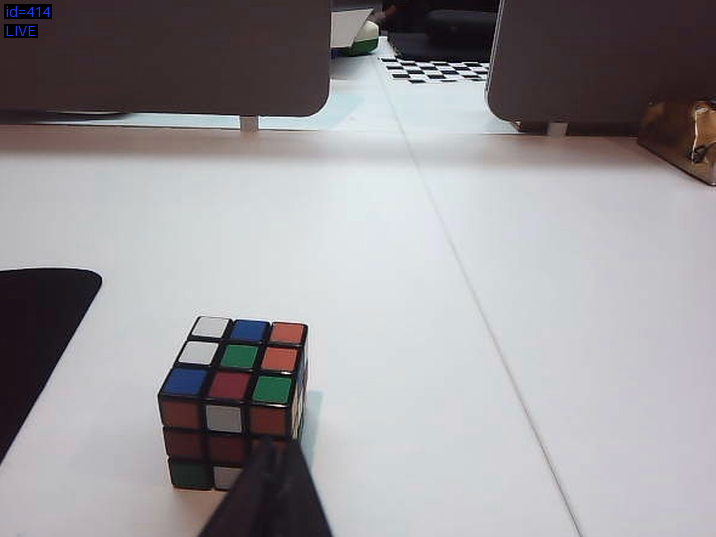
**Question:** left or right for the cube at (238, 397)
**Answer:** left

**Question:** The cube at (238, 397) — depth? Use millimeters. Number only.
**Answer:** 233

